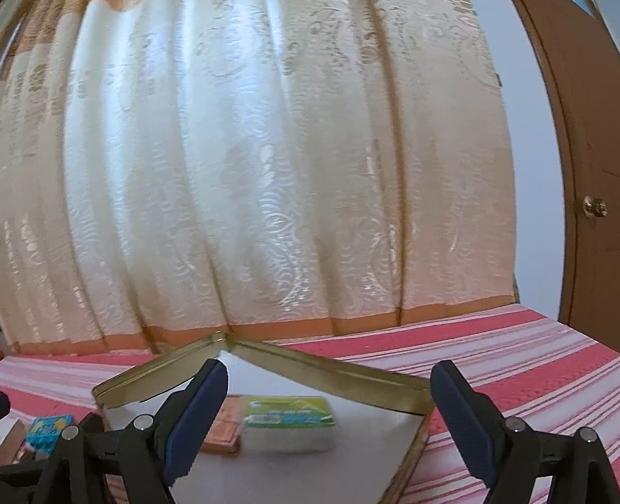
Pixel (98, 349) sits 40.0 cm from the camera.
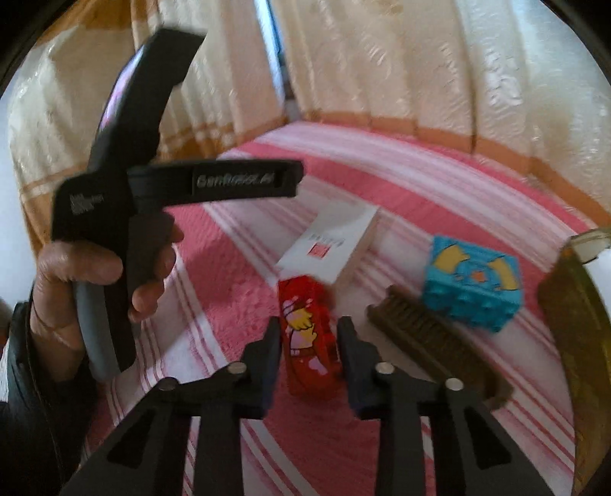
Pixel (254, 229) sits 21.6 cm from the camera.
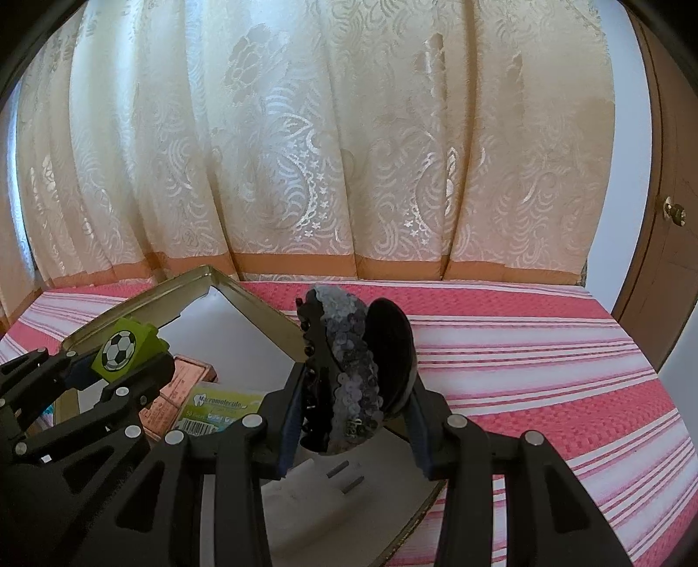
Pixel (172, 408) sits 14.1 cm from the camera.
